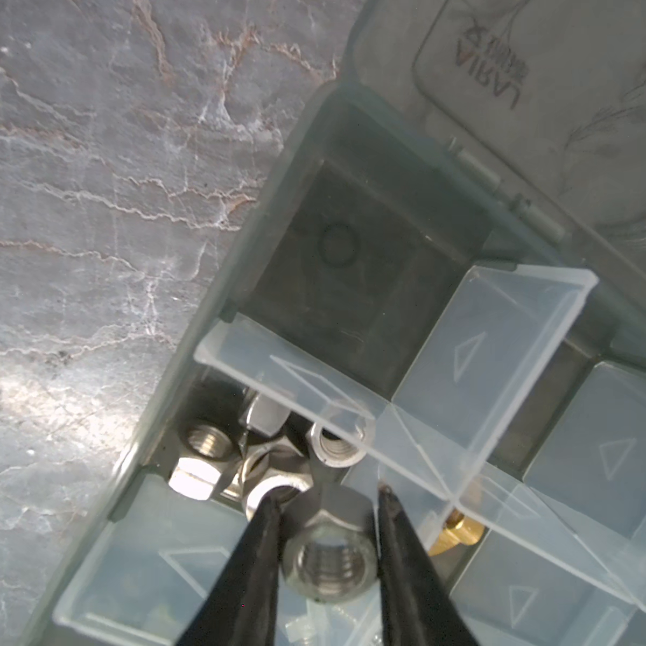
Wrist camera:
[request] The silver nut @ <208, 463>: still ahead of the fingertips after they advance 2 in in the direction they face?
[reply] No.
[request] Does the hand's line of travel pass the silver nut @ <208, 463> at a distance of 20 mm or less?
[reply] No.
